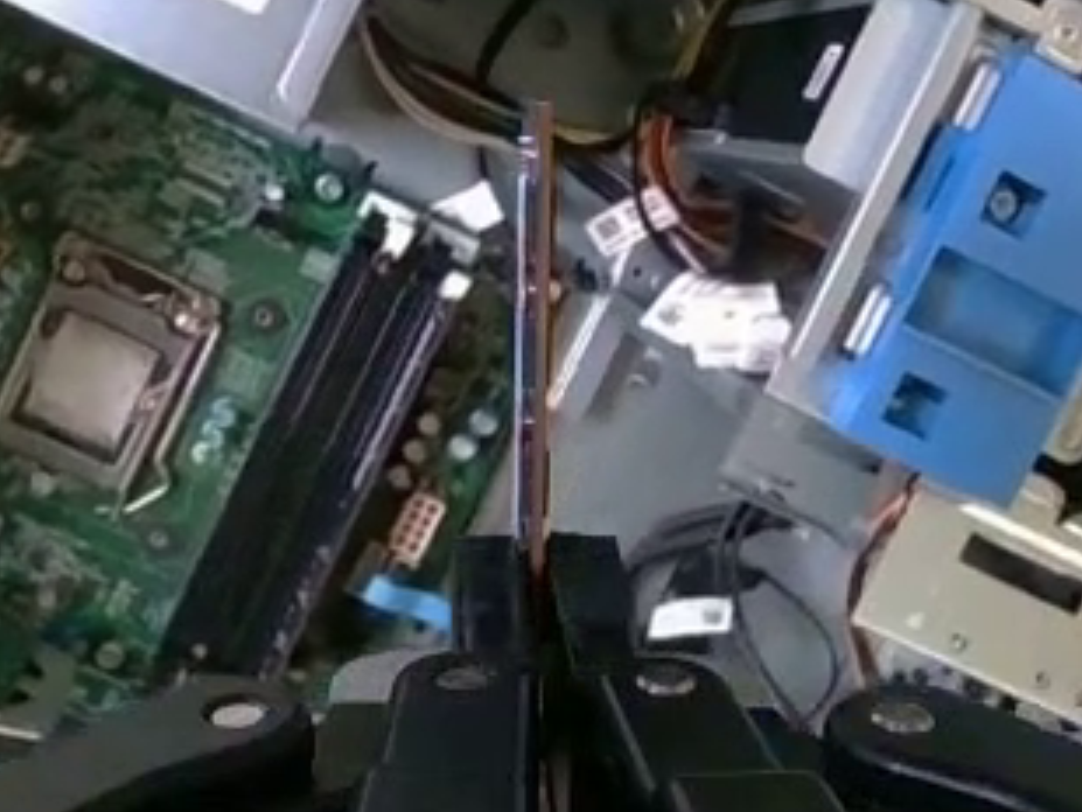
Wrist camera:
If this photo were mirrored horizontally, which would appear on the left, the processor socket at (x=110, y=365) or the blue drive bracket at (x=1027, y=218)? the blue drive bracket
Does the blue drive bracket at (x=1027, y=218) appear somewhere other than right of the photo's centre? no
